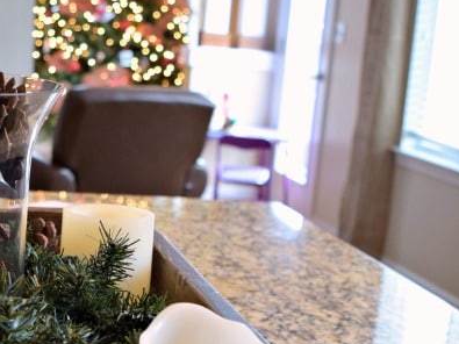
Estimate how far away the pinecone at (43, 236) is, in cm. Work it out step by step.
Endpoints: (43, 217), (43, 250)
Real size: about 3.2 cm
Size in the image = 250 - 217 = 33 px
Focal length: about 1020 px
Distance from the camera = focal length * real size / size in the image = 1020 * 3.2 / 33 = 98.9 cm
